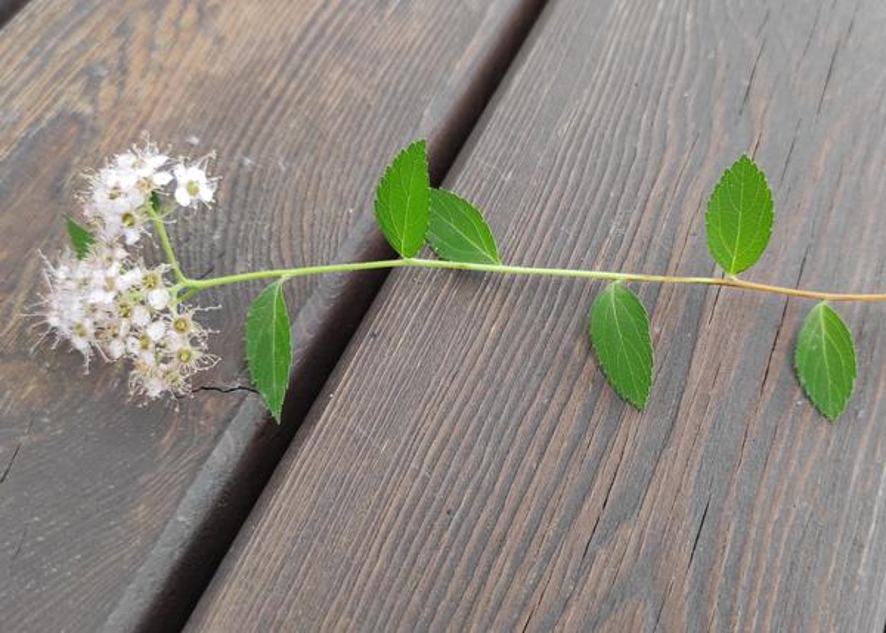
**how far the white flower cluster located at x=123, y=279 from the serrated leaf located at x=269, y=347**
2.8cm

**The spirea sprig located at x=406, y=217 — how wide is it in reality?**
5.3cm

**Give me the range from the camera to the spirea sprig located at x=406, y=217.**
24.5cm

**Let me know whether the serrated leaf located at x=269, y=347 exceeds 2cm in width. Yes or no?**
no

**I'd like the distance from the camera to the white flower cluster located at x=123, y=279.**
22.9cm

